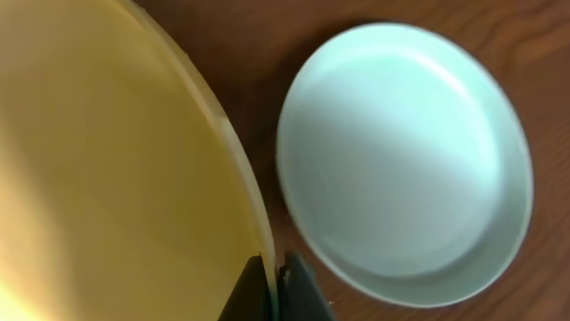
The point at 536,87 and the light blue plate located at 408,164: distance? Answer in centimetres. Answer: 15.4 cm
Between the point at 536,87 and the light blue plate located at 408,164, which is further from where the shot was taken? Answer: the point at 536,87
I want to know how far the point at 293,153 is from the camera. Answer in centimetres. Answer: 27.1 cm
70 cm: is the point at 420,247 farther than that from the camera? Answer: no
Compute the norm of the vector from the point at 478,208 to the point at 256,154. Answer in centimetres. Answer: 15.9 cm
What's the depth of the point at 517,284 in this frame? Answer in centimetres. Answer: 30.4 cm
